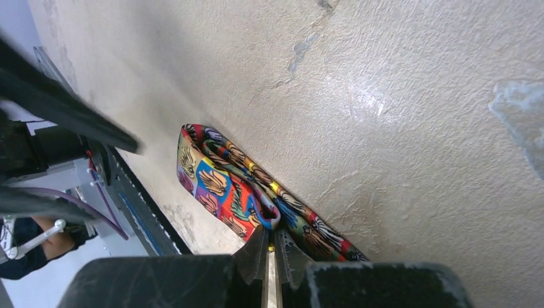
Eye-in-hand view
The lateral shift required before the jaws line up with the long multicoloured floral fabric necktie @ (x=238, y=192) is 1.8 cm to the left.
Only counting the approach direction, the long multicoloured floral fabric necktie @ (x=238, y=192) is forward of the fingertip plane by 1.3 cm.
